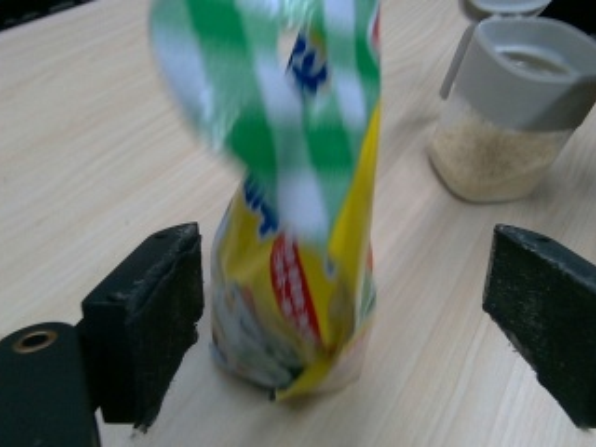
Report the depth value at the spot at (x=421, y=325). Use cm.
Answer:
22.9 cm.
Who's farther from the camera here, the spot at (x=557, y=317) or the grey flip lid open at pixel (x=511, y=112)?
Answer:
The grey flip lid open at pixel (x=511, y=112) lies farther out.
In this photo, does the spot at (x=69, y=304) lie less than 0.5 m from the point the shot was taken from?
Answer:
Yes.
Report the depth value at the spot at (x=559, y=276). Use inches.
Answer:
Around 2.9 in.
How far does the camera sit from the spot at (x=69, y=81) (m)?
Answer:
The camera is 0.370 m from the spot at (x=69, y=81).
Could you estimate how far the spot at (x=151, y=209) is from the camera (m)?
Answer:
About 0.275 m from the camera.
